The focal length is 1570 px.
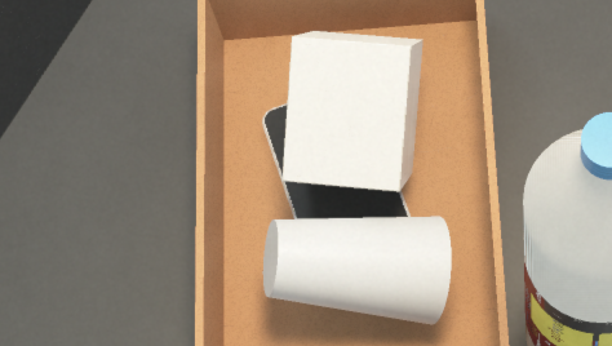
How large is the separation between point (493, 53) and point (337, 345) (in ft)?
0.812

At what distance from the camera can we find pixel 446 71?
114.4 cm

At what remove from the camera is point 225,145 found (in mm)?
1144

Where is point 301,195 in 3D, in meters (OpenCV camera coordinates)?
(-0.003, 0.016, 1.111)

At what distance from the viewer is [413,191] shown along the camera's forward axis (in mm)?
1109

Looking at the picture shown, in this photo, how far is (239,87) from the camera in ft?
3.810

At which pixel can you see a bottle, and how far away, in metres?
(599,253), 0.816 metres

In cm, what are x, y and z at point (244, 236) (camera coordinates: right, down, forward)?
(-4.3, 4.5, 111.3)

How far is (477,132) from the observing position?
1.121 metres

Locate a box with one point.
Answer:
[351,110]

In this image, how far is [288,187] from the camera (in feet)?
3.656

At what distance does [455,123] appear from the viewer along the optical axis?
1126 mm

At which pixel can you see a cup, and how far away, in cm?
[362, 265], 100.0 cm

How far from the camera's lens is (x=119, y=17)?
1202 mm
